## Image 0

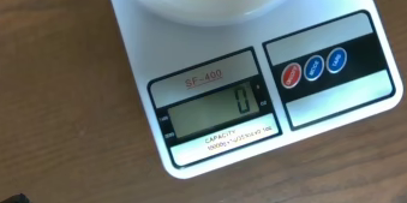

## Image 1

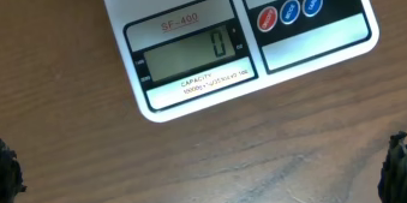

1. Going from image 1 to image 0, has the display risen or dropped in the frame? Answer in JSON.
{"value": "dropped"}
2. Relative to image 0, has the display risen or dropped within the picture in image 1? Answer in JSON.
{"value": "risen"}
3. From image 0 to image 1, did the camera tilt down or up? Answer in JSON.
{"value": "down"}
